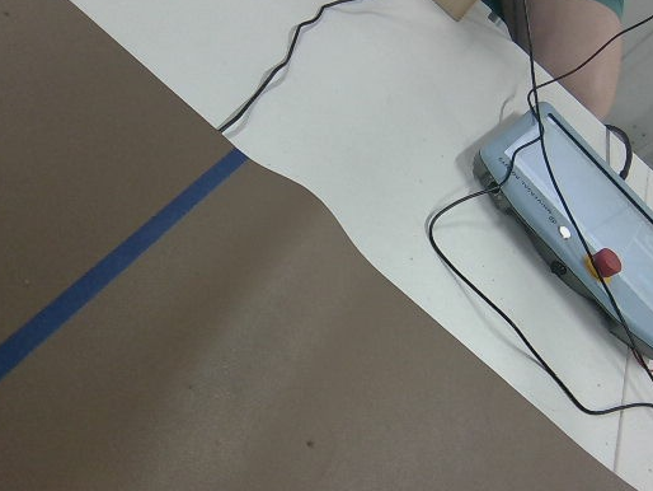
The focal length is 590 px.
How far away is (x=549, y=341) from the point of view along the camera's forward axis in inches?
22.77

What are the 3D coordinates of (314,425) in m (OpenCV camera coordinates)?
(-0.006, 0.084, 0.272)

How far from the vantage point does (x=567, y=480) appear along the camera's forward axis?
0.337 meters

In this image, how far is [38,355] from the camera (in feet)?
0.739

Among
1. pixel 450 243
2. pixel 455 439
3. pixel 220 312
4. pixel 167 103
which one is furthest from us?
pixel 450 243

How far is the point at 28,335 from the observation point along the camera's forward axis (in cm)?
22.7

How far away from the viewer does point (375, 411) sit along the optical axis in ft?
0.964

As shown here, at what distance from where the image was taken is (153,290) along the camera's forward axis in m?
0.266

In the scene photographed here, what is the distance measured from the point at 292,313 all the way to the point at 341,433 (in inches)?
2.49

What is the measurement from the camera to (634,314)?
24.46 inches

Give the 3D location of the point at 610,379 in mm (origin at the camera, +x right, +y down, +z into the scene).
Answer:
(285, 135, 595)

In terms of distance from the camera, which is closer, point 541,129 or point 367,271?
point 367,271

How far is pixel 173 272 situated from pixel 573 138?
0.642 meters

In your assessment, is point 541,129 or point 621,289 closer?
point 621,289

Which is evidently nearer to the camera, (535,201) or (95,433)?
(95,433)

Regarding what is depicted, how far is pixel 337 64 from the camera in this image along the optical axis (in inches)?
25.44

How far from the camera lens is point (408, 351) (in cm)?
32.7

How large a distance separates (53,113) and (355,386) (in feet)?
0.657

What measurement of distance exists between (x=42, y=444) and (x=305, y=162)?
368mm

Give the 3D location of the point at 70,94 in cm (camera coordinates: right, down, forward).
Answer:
(-13.0, -7.6, 30.0)

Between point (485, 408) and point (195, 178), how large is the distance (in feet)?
0.675

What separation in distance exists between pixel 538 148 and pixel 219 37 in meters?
0.381

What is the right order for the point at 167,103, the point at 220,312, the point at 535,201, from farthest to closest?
the point at 535,201, the point at 167,103, the point at 220,312
